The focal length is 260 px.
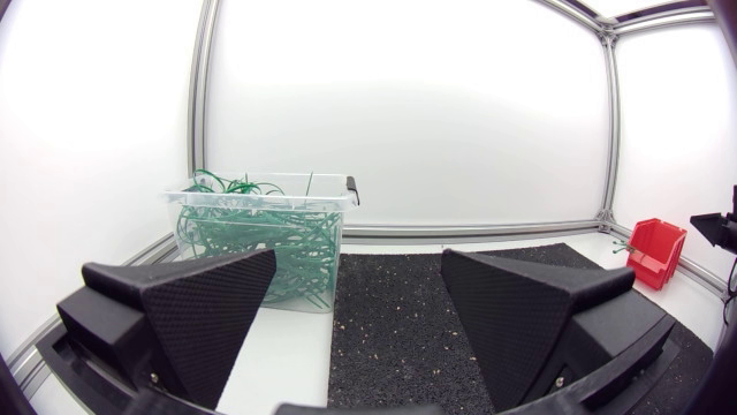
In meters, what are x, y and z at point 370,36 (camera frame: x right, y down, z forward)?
(0.030, -0.368, 0.556)

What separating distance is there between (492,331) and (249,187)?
41.8 cm

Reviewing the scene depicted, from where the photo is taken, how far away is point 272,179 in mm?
452

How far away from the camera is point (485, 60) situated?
1.874 feet

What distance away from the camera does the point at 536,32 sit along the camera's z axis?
21.58 inches

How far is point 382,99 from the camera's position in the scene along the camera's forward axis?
0.590m

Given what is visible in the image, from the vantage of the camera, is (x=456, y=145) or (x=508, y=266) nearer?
(x=508, y=266)

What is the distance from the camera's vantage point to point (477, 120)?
60.5 centimetres

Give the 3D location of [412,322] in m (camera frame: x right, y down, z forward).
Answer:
(0.073, 0.178, 0.312)

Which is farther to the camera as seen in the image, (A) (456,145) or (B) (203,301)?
(A) (456,145)

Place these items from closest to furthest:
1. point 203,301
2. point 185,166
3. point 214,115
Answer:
point 203,301 < point 185,166 < point 214,115

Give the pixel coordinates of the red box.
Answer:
(654, 249)

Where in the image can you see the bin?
(267,235)

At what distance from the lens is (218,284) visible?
0.232 ft

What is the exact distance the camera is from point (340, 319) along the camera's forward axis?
315 millimetres

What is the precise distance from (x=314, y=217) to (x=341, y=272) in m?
0.186

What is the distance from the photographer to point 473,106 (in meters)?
0.597

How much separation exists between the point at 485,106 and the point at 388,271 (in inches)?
18.77

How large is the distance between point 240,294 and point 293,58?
1.987 ft
